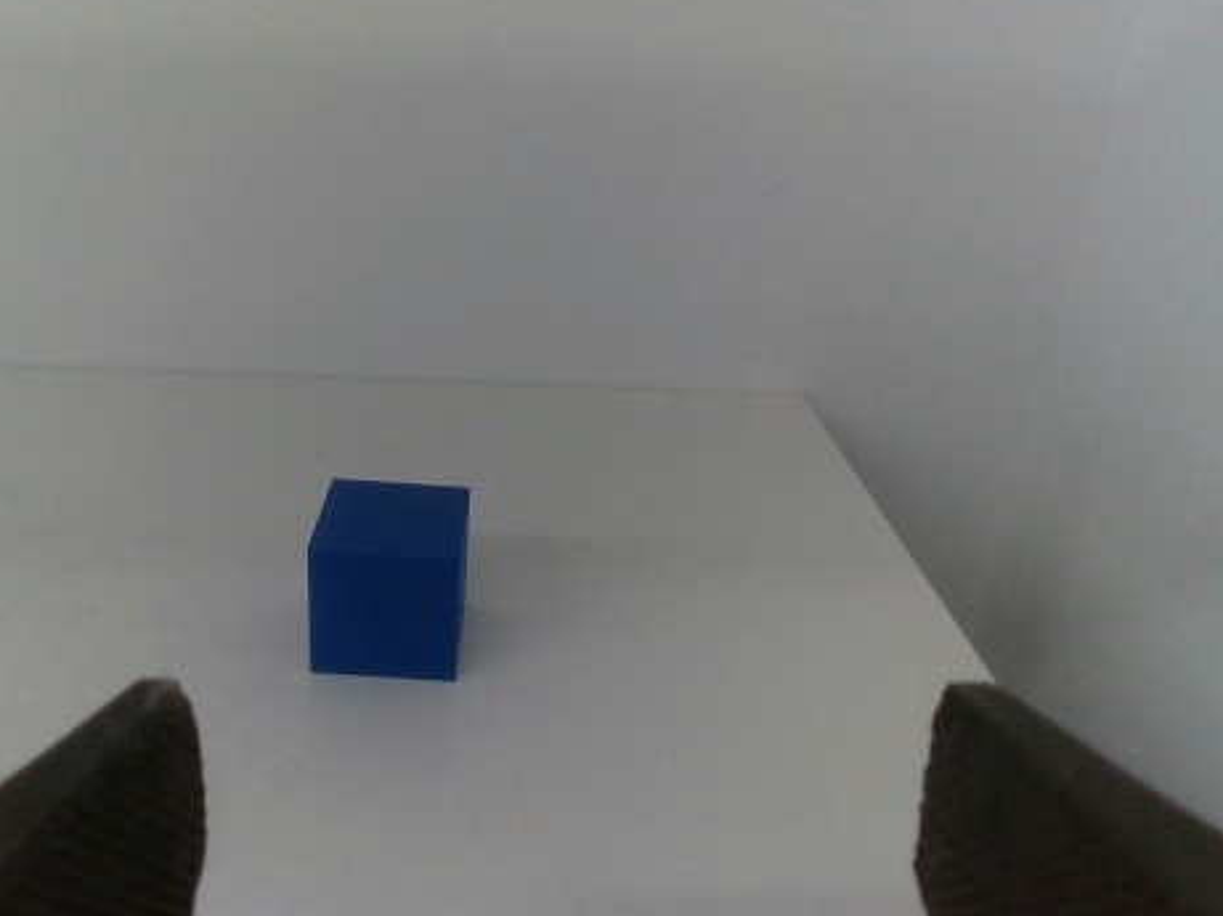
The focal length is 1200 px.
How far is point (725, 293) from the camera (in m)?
0.656
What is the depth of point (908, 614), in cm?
48.6
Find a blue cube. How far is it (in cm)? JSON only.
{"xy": [386, 550], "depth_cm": 39.3}
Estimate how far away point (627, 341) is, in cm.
66.5
